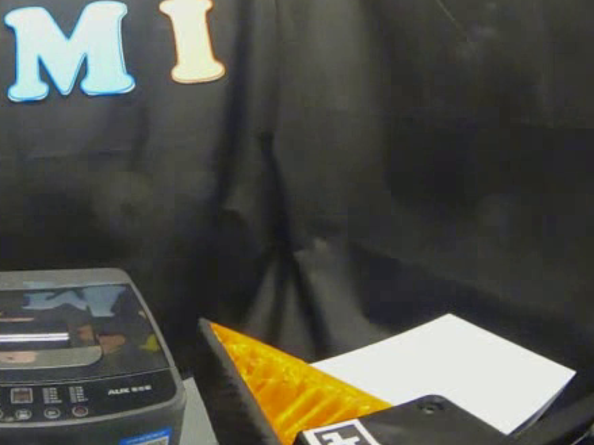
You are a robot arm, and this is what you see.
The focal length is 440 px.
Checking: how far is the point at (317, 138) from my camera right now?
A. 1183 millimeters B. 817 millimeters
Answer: A.
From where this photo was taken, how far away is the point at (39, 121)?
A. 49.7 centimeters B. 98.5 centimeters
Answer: B.
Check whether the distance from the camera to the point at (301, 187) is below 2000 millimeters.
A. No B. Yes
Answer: B.
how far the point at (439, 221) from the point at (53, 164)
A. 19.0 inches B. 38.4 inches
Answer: B.
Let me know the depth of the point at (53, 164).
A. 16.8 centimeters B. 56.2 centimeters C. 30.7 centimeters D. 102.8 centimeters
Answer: D.
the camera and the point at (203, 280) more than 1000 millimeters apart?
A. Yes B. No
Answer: A.
